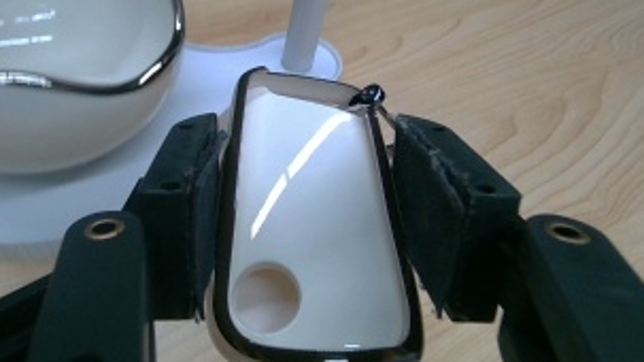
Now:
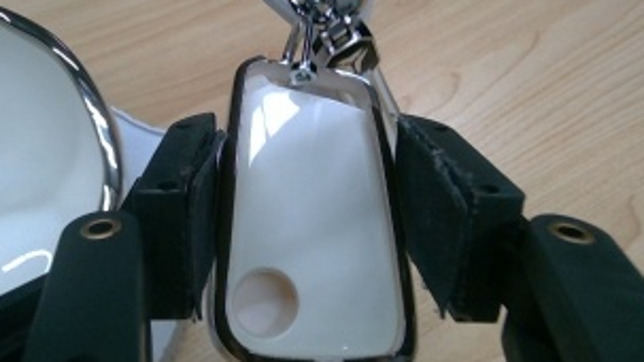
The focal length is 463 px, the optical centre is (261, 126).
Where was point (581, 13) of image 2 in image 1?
[490, 11]
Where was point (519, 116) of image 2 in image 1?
[442, 65]
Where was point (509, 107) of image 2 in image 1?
[435, 60]
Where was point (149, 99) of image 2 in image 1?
hidden
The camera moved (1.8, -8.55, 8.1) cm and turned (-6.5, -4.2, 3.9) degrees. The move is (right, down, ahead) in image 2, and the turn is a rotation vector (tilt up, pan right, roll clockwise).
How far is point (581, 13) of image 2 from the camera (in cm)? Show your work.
In image 1: (490, 11)
Lens distortion: small
Without the rotation = (490, 11) rotated by (6.5, 4.2, -3.9) degrees = (533, -71)
Parallax in y = -71 − 13 = -84 px
Pixels from centre = -71 − 126 = -197 px
Depth = (focal length × move down − pixels from centre × move ahead) ÷ parallax = (463 × (-8.55) − (-197) × 8.1) ÷ (-84) = (-3958.65 − (-1595.7)) ÷ (-84) = -2362.95 ÷ (-84) = 28.1 cm
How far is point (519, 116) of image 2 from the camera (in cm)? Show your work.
In image 1: (442, 65)
Lens distortion: small
Without the rotation = (442, 65) rotated by (6.5, 4.2, -3.9) degrees = (481, -7)
Parallax in y = -7 − 116 = -123 px
Pixels from centre = -7 − 126 = -133 px
Depth = (focal length × move down − pixels from centre × move ahead) ÷ parallax = (463 × (-8.55) − (-133) × 8.1) ÷ (-123) = (-3958.65 − (-1077.3)) ÷ (-123) = -2881.35 ÷ (-123) = 23.4 cm
